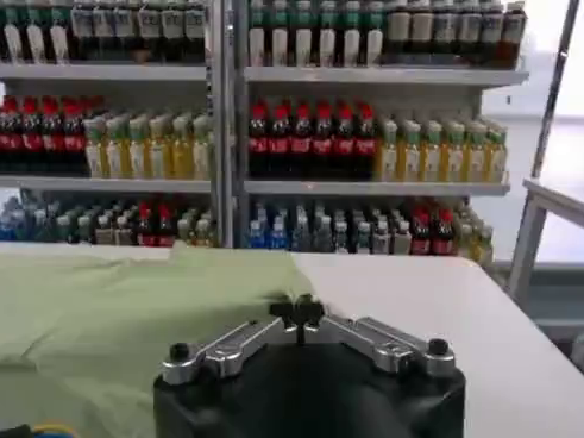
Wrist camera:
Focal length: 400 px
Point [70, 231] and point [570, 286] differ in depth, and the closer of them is point [70, 231].
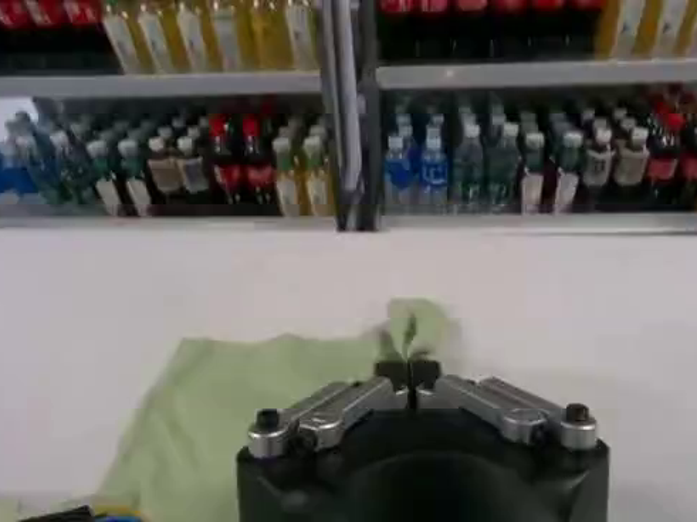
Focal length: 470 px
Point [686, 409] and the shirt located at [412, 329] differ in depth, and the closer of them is point [686, 409].
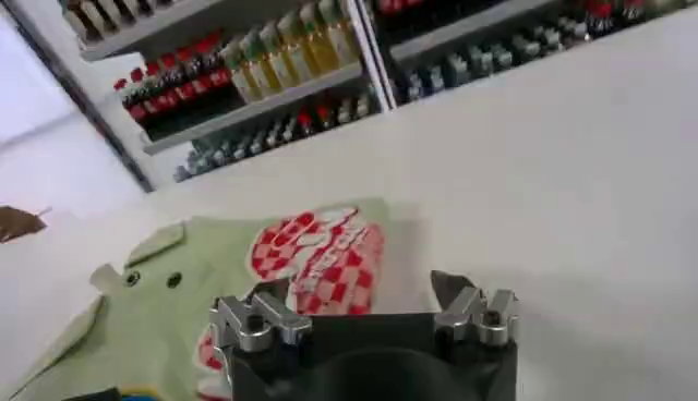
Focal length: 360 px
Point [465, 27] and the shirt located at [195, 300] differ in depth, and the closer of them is the shirt located at [195, 300].
